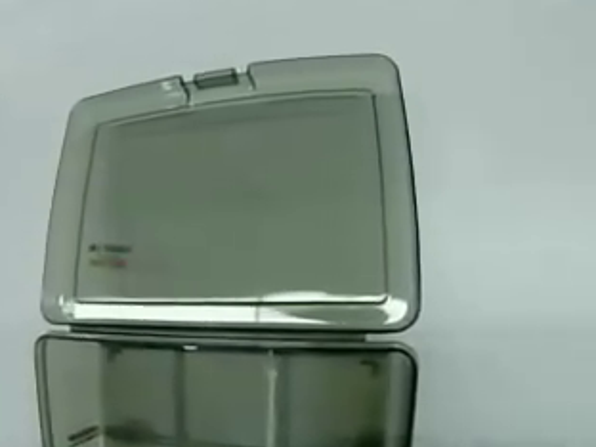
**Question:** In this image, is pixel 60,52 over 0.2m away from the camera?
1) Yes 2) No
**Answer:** 1

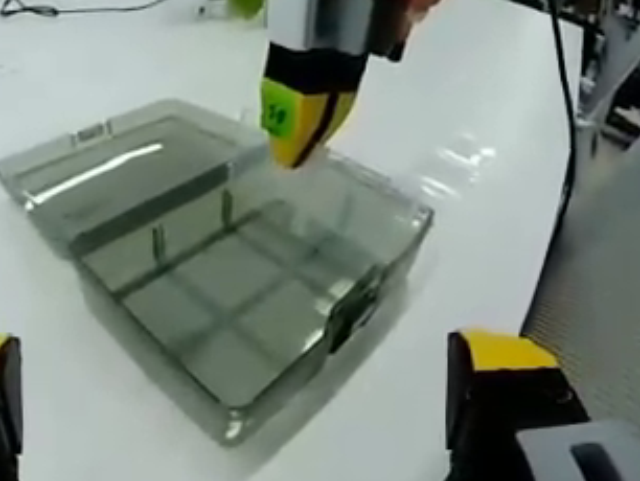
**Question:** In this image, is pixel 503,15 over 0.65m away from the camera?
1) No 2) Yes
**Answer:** 2

